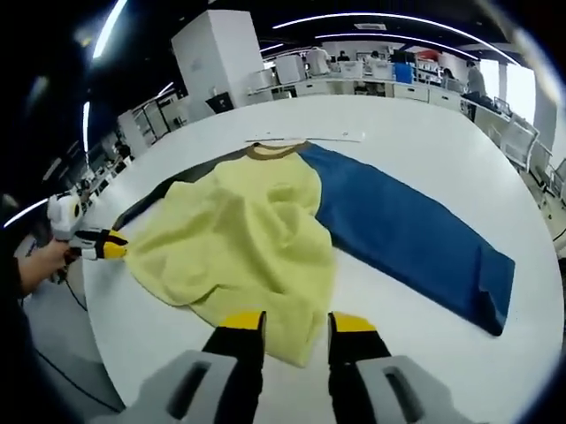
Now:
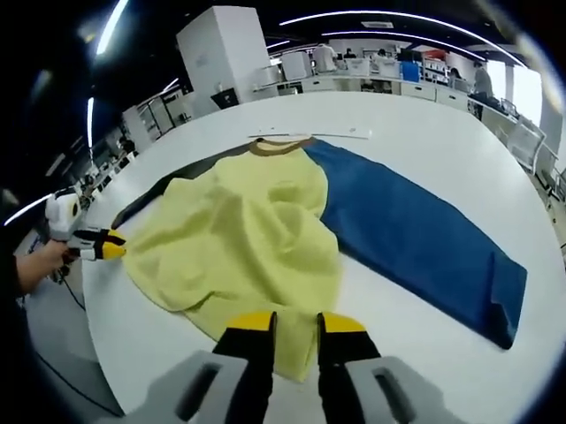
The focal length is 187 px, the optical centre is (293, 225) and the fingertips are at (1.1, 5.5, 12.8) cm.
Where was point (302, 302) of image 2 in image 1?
[301, 290]
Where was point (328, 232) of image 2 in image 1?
[322, 228]
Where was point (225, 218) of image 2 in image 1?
[228, 219]
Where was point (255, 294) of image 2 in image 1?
[257, 287]
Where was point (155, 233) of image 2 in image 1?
[158, 234]
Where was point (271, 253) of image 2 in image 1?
[272, 249]
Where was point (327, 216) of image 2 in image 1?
[321, 214]
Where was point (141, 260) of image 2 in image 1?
[145, 259]
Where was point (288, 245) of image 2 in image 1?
[287, 240]
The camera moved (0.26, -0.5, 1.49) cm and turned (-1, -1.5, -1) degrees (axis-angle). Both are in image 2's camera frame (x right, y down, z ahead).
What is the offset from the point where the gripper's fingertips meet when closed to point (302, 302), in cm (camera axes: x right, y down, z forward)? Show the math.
Match in image 1: (301, 290)
Lens distortion: too large to triangulate
Estimated depth: about 13.2 cm
Right of the camera: about 0.7 cm
Down from the camera: about 5.8 cm
From the fingertips = (right, down, depth) - fingertips = (0.7, 5.8, 13.2) - (1.1, 5.5, 12.8) = (-0.4, 0.3, 0.4) cm
Between the fingers? yes
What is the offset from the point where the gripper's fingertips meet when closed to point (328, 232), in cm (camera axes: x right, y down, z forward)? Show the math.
Match in image 1: (322, 228)
Lens distortion: small
Corrected for the turn = (322, 228) rotated by (1, 1.5, 1) degrees = (327, 225)
Disparity in y = 225 - 232 = -7 px, too small to triangulate
Estimated depth: about 16.3 cm
Right of the camera = (x - centre x) * depth / focal length = (328 - 293) * 16.3 / 187 = 3.1 cm
Down from the camera = (y - centre y) * depth / focal length = (232 - 225) * 16.3 / 187 = 0.6 cm
From the fingertips = (right, down, depth) - fingertips = (3.1, 0.6, 16.3) - (1.1, 5.5, 12.8) = (2.0, -4.9, 3.5) cm
Between the fingers? no
